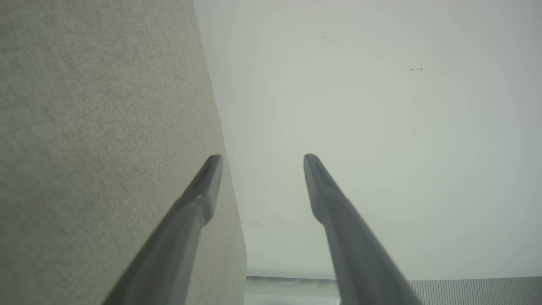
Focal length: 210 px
The spot at (x=447, y=106) sits 61.2 centimetres from the camera.
Out of the spot at (x=76, y=168) and the spot at (x=361, y=26), closest to the camera is the spot at (x=76, y=168).
In camera coordinates, the spot at (x=334, y=73) has a depth of 57.7 centimetres.
Along the depth axis, the spot at (x=454, y=242) lies beyond the spot at (x=346, y=83) by 35.7 centimetres.
Measured from the camera, the spot at (x=458, y=14) is 48.0 centimetres away.
The straight-line distance between the spot at (x=458, y=14) and the spot at (x=76, y=168) is 77.2 centimetres.
